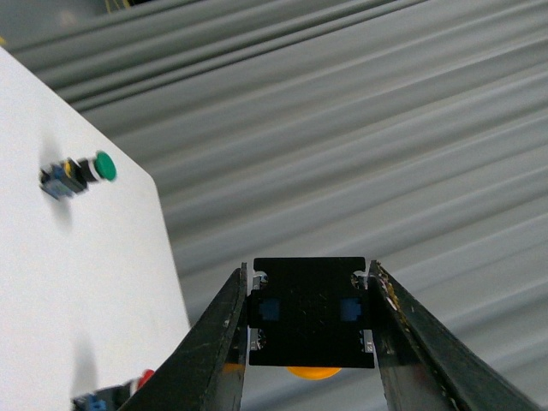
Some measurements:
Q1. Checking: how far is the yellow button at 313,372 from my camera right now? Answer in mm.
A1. about 96 millimeters

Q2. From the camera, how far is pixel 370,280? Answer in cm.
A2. about 9.2 centimeters

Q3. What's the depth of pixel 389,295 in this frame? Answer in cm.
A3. about 8.3 centimeters

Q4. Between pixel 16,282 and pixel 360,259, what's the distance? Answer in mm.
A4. about 352 millimeters

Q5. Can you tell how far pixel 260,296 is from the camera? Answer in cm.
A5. about 9.3 centimeters

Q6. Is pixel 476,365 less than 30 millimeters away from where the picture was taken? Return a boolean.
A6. false

